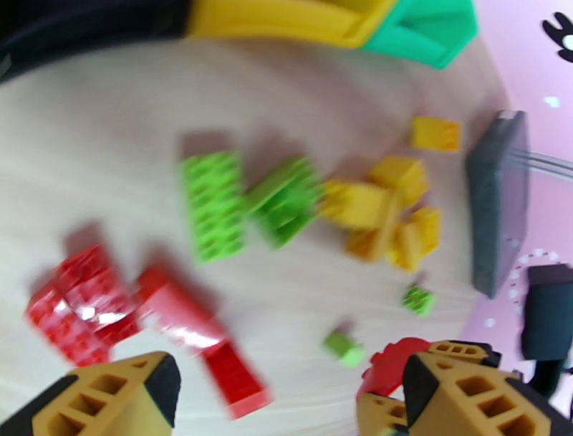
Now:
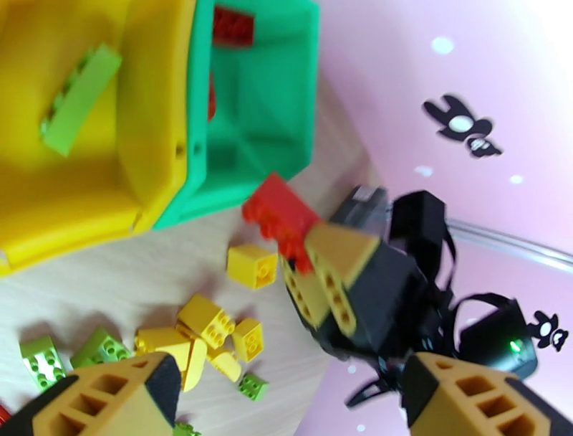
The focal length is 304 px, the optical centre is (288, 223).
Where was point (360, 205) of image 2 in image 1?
[507, 121]
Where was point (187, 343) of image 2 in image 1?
[383, 191]
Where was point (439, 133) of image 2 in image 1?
[558, 53]
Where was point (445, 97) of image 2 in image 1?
[555, 15]
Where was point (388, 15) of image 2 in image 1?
out of view
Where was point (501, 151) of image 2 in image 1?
out of view
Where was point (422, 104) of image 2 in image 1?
[540, 22]
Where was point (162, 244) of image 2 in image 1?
[360, 89]
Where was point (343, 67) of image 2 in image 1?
out of view
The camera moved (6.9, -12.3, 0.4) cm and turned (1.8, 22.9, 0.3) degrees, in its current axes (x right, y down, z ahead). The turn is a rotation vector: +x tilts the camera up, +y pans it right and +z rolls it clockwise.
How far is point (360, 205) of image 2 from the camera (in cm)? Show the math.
In image 1: (507, 121)
Lens distortion: too large to triangulate
Depth by eye ≈ 46.5 cm
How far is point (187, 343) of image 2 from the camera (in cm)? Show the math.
In image 1: (383, 191)
Lens distortion: too large to triangulate
Depth by eye ≈ 23.8 cm
